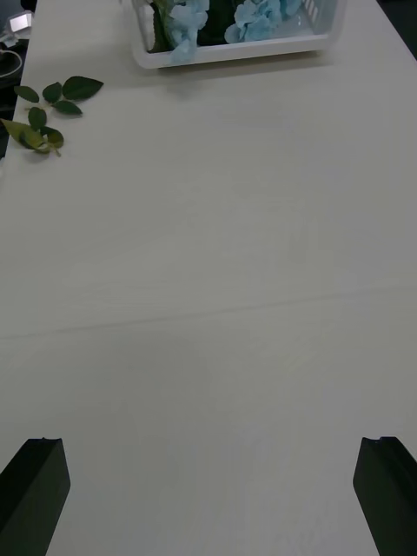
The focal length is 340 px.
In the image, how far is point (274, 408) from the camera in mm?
356

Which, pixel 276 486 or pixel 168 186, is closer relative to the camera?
pixel 276 486

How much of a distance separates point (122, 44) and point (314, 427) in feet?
2.494

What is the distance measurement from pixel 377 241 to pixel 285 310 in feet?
0.530

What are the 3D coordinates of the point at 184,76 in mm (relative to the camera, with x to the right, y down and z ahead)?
(-36, -372, 622)

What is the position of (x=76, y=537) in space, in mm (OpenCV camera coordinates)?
(-118, 239, 313)

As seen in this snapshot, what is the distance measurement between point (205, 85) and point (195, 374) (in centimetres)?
50.8

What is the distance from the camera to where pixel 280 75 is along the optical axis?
613 mm

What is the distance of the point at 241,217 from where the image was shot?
0.470 metres

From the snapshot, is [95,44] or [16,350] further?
[95,44]

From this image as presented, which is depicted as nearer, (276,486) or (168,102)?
(276,486)

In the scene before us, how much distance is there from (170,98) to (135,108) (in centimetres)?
6.5

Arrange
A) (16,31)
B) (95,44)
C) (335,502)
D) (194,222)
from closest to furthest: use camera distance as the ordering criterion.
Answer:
1. (335,502)
2. (194,222)
3. (95,44)
4. (16,31)

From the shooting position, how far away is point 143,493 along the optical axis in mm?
327

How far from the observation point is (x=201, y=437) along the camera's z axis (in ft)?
1.139

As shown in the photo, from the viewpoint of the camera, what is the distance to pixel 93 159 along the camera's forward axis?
0.535 meters

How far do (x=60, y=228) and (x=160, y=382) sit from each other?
26.0 cm

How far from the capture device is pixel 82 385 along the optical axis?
1.234ft

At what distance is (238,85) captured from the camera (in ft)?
1.979

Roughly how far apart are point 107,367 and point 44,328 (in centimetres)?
9.4

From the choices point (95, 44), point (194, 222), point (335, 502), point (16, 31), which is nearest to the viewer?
point (335, 502)

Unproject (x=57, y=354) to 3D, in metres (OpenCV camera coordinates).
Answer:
(-0.169, 0.087, 0.393)

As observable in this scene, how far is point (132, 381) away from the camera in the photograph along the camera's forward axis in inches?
14.77
